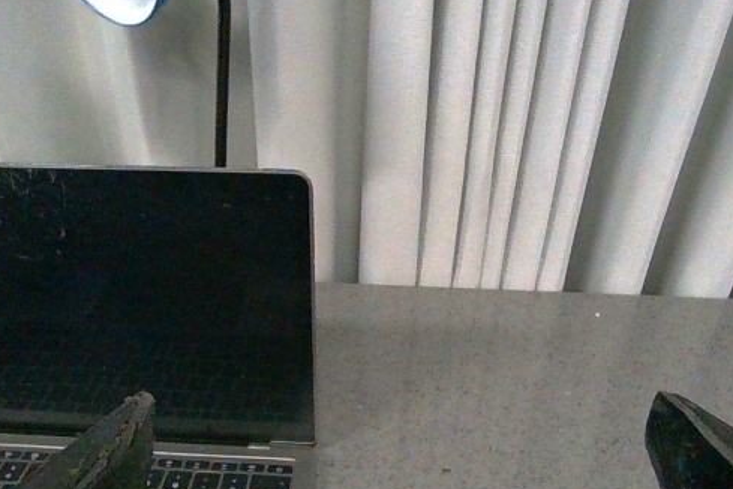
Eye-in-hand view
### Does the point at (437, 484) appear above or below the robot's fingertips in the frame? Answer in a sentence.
In the frame, the point at (437, 484) is below the robot's fingertips.

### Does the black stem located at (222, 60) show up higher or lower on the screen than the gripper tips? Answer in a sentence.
The black stem located at (222, 60) is higher in the picture.

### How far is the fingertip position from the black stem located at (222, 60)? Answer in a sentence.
Right now, the black stem located at (222, 60) is 416 mm from the gripper tips.

